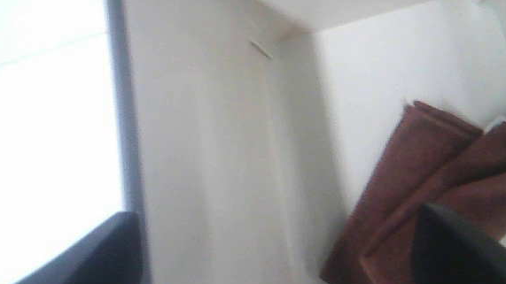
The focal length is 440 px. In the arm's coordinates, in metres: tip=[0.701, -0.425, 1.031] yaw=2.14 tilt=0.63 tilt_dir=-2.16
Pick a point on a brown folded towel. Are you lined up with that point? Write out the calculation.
Brown folded towel: pixel (393, 257)
Where the gripper would land if lowered vertically: (353, 225)
Offset right in the picture: about 0.030 m
Offset up in the picture: about -0.024 m
Picture right, in the arm's axes = (cos(yaw), sin(yaw)) = (cos(2.14), sin(2.14)) = (-0.539, 0.842)
Picture up, in the arm's axes = (-sin(yaw), cos(yaw)) = (-0.842, -0.539)
Move = offset right * picture right + offset up * picture up = 0.030 * (-0.539, 0.842) + (-0.024) * (-0.842, -0.539) = (0.004, 0.038) m
New position = tip + move = (0.701, -0.425) + (0.004, 0.038) = (0.705, -0.387) m
Distance to move = sqrt(0.004^2 + 0.038^2) = 0.038 m
Lined up (within 0.02 m)? 0.038 >= 0.02, so no
